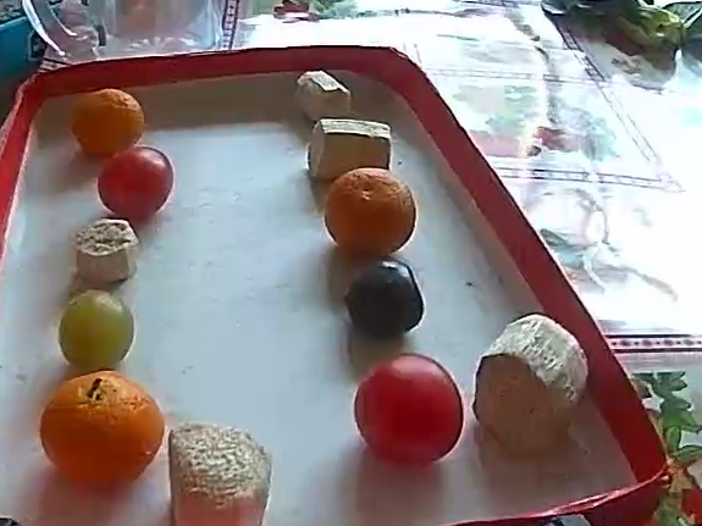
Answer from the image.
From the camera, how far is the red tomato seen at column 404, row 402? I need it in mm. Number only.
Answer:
210
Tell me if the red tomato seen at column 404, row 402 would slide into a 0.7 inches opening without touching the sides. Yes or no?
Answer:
No
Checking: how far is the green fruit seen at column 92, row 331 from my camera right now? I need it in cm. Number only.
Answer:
23.9
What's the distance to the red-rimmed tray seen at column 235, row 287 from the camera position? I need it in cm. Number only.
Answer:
28.5
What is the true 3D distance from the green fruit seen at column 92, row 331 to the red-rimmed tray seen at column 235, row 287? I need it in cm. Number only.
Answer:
6.5
